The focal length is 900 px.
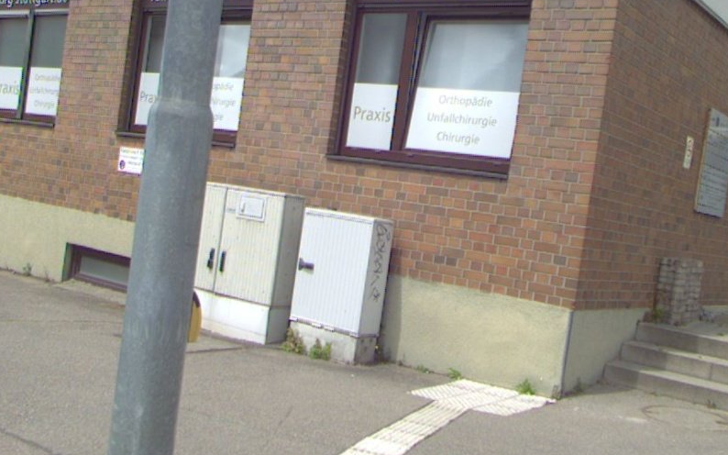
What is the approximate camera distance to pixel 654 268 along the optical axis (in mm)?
8508

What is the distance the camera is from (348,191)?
862cm

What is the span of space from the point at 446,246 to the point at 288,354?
1732 millimetres

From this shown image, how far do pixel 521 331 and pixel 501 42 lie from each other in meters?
2.57

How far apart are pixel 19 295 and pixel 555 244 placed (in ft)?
20.2

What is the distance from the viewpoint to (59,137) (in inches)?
450

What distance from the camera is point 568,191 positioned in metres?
7.29

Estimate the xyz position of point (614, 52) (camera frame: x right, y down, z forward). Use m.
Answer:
(1.99, -1.34, 7.19)

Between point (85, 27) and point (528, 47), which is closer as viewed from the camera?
point (528, 47)

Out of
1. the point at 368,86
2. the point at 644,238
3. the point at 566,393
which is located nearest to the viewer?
the point at 566,393

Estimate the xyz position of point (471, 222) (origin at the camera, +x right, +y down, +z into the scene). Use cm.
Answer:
(93, -4, 781)

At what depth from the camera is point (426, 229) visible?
8084 mm

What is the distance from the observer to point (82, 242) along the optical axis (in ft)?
36.1

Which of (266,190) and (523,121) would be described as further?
(266,190)

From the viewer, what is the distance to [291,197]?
28.0ft

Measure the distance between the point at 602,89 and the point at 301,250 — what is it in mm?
3037

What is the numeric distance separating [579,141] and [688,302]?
8.26 feet

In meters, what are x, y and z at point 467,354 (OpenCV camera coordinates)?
(0.89, 1.04, 7.73)

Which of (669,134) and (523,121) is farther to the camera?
(669,134)

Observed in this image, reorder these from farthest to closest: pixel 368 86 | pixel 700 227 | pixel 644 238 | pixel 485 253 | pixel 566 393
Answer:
1. pixel 700 227
2. pixel 368 86
3. pixel 644 238
4. pixel 485 253
5. pixel 566 393

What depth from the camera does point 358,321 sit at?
7.96 metres

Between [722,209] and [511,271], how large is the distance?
364cm

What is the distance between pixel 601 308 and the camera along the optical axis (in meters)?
7.57
